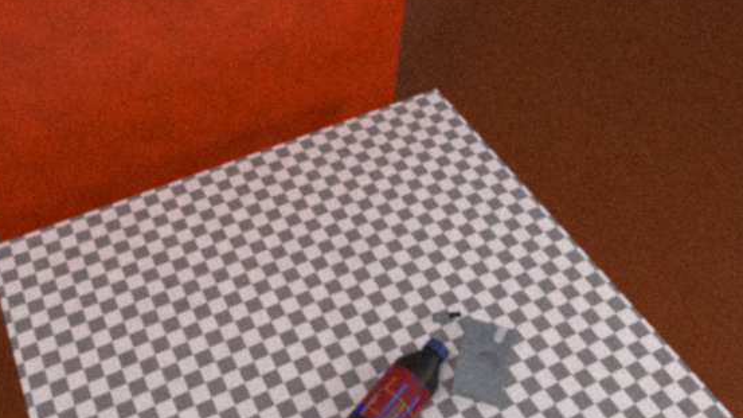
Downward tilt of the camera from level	50°
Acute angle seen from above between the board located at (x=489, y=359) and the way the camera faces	12°
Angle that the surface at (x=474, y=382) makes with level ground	0°
